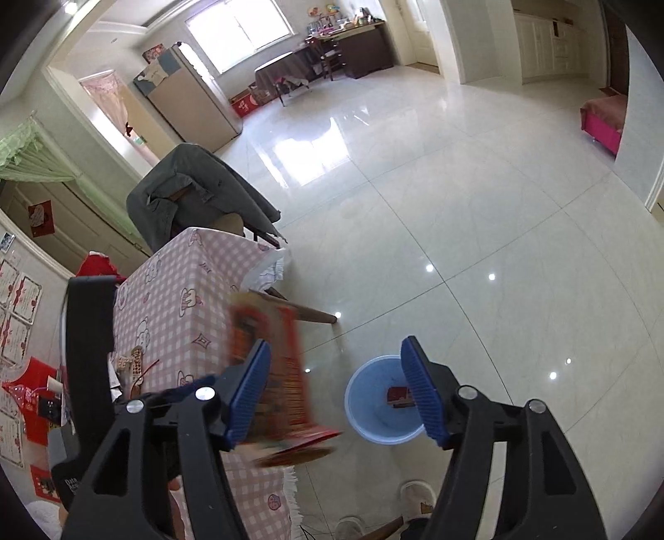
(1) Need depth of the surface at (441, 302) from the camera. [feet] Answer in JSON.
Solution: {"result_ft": 3.1}
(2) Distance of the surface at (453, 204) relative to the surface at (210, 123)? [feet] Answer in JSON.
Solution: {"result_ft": 10.9}
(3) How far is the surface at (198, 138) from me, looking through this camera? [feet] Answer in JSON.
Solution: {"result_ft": 9.3}
